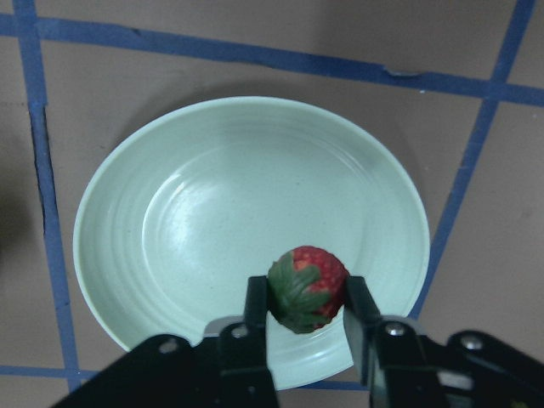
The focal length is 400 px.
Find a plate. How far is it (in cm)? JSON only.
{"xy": [212, 187], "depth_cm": 21.9}
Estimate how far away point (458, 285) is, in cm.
27.4
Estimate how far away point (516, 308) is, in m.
0.288
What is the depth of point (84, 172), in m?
0.218
